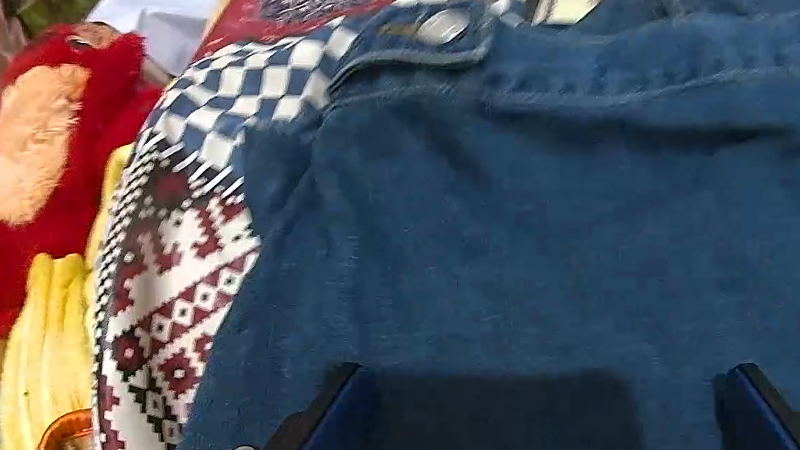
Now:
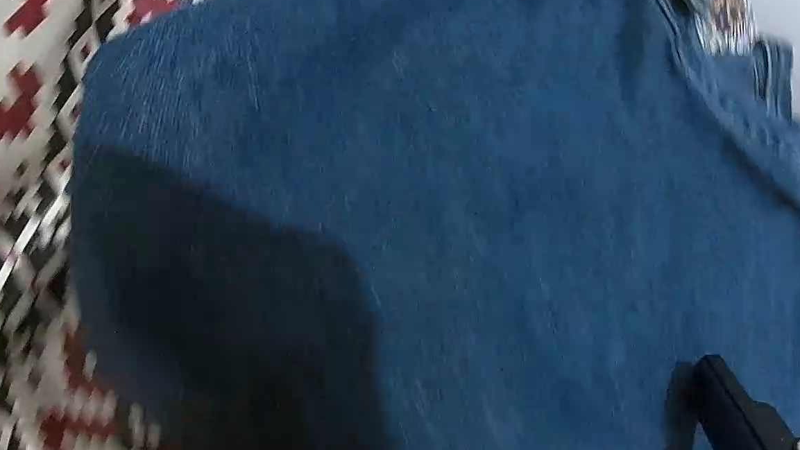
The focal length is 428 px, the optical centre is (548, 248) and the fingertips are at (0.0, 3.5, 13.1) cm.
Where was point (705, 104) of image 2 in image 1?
[569, 114]
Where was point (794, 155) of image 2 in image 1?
[728, 63]
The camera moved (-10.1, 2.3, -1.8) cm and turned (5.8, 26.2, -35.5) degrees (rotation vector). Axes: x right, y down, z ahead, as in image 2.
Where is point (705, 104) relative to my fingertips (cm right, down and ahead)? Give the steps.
Match in image 1: (569, 114)
Lens distortion: large, but it mostly cancels out here
Corrected for the turn = (569, 114) rotated by (-5.8, -26.2, 35.5) degrees = (444, 131)
Disparity in x = 444 - 705 = -261 px
Pixels from centre = 444 - 548 = -104 px
Depth = (focal length × move right - pixels from centre × move ahead) / disparity = (428 × (-10.1) - (-104) × (-1.8)) / (-261) = (-4322.8 - 187.2) / (-261) = -4510 / (-261) = 17.3 cm
Right of the camera ≈ 7.0 cm
Down from the camera ≈ -6.4 cm
Offset = (right, down, depth) - fingertips = (7.0, -6.4, 17.3) - (0.0, 3.5, 13.1) = (7.0, -9.9, 4.2) cm
Would the fingertips close on that exact spot? no
